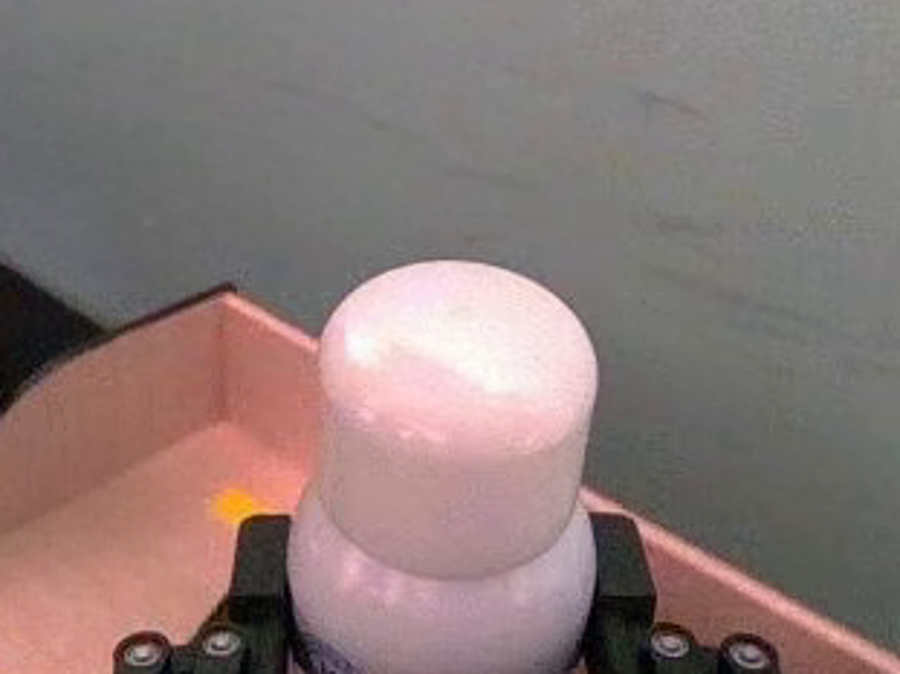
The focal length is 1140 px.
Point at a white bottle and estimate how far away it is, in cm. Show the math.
Location: (438, 545)
Endpoints: (293, 531), (588, 535)
Span in pixels = sqrt((588 - 293)^2 + (535 - 531)^2) = 295 px
Actual span: about 3.7 cm
Distance from the camera = focal length * actual span / span in pixels = 1140 * 3.7 / 295 = 14.3 cm
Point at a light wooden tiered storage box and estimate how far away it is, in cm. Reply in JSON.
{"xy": [85, 530], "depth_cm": 37.6}
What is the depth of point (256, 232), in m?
0.54
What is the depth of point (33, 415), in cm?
36.6
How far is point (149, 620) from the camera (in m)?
0.34
